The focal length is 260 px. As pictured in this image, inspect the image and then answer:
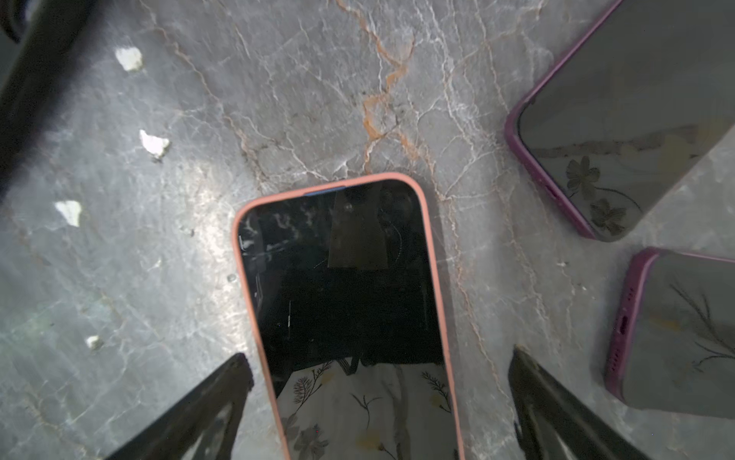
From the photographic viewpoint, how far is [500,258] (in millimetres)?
116

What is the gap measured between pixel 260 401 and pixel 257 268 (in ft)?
0.194

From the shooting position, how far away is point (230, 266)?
0.351 ft

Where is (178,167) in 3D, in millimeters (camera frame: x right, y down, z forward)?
(-78, -19, 102)

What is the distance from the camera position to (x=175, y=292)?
10.6 centimetres

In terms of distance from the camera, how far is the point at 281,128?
10.4 cm

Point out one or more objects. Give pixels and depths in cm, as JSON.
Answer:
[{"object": "pink-cased phone", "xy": [345, 303], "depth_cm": 10.3}]

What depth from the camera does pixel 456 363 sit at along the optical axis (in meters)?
0.119

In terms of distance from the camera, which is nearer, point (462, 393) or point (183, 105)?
point (183, 105)

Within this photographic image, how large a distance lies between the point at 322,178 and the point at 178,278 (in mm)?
70

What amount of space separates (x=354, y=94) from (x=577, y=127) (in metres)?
0.091

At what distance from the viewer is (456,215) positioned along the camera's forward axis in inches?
4.44

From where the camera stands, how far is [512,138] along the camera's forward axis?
107 millimetres

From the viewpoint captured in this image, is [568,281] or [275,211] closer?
[275,211]

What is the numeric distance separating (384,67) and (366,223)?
2.33 inches

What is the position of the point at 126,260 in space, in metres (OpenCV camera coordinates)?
(-0.100, 0.015, 0.104)

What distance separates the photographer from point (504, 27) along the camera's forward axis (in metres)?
0.107
